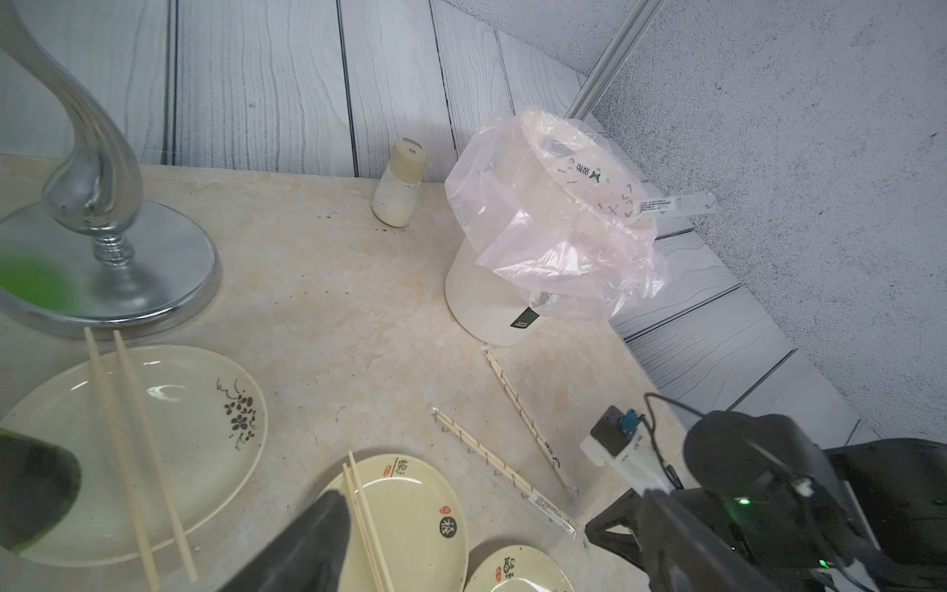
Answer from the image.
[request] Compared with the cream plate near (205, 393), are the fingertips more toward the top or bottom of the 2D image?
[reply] bottom
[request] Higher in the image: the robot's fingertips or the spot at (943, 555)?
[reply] the robot's fingertips
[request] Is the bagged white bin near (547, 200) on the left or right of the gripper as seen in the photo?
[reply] right
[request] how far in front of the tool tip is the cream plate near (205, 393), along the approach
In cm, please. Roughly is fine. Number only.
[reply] 17
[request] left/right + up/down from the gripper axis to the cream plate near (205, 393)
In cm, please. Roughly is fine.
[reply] left: 25 and down: 10
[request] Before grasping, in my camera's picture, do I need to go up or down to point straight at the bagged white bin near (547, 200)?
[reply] up
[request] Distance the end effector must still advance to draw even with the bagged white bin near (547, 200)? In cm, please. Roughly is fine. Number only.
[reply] 26
